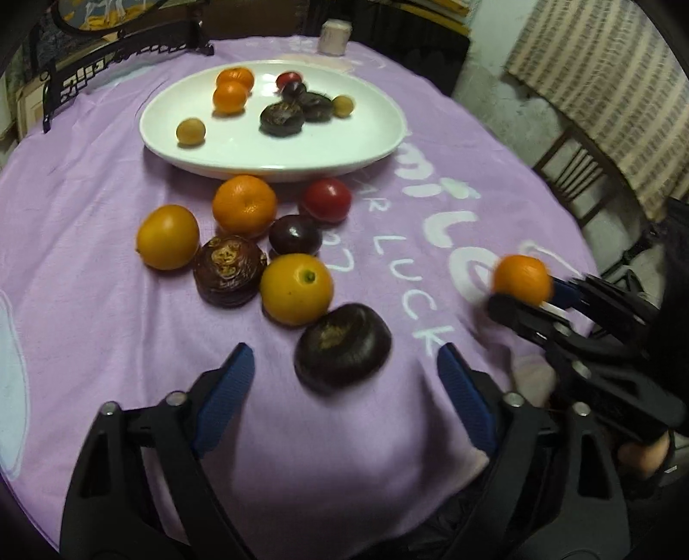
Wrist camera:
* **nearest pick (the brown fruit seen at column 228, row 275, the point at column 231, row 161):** the brown fruit seen at column 228, row 275
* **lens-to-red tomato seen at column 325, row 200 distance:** 16cm
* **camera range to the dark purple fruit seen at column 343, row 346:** 10cm
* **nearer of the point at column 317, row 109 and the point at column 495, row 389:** the point at column 495, row 389
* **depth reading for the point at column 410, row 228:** 19cm
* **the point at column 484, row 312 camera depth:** 17cm
